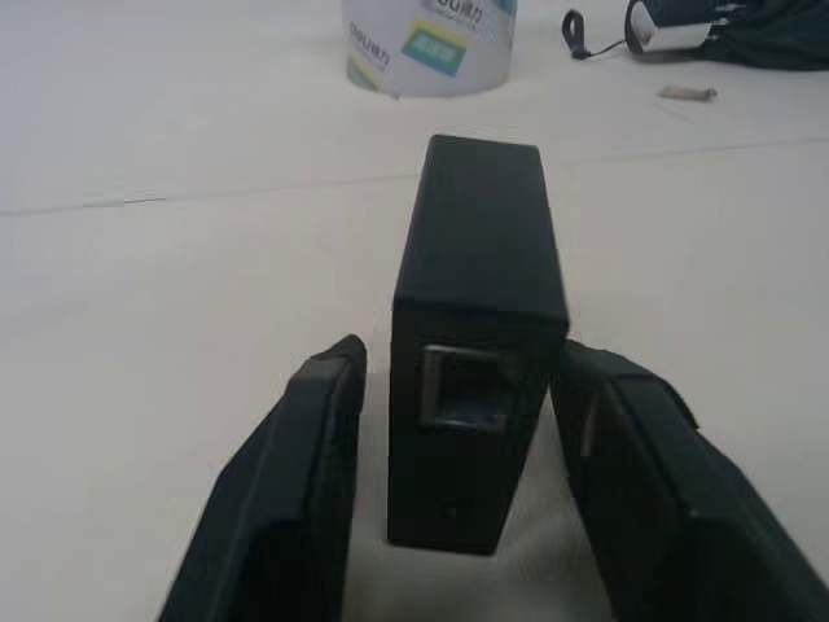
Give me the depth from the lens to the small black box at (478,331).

It's roughly 7.1 centimeters from the lens.

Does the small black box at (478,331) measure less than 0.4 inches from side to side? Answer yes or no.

No.

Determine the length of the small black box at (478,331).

Somewhere around 8.7 centimeters.

